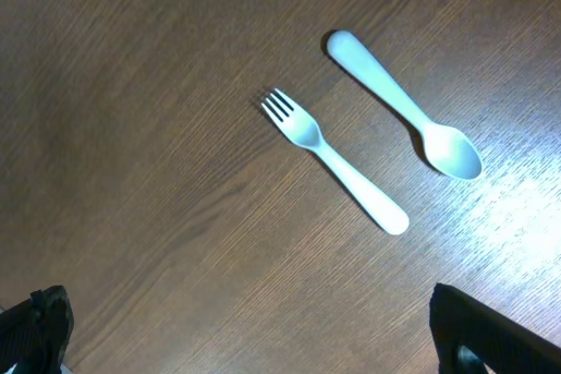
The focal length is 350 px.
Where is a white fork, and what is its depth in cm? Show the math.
Pixel: (292, 119)
Edges: (267, 95), (403, 231)
Span in pixels = sqrt((403 - 267)^2 + (231 - 95)^2) = 192 px
True span: about 16.1 cm
Distance = focal length * true span / span in pixels = 350 * 16.1 / 192 = 29.3 cm
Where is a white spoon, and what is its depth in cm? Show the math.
Pixel: (452, 155)
Edges: (332, 34), (475, 176)
Span in pixels = sqrt((475 - 332)^2 + (176 - 34)^2) = 202 px
True span: about 16.1 cm
Distance = focal length * true span / span in pixels = 350 * 16.1 / 202 = 27.9 cm
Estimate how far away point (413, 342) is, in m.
0.319
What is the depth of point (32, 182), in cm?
32.4
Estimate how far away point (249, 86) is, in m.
0.295
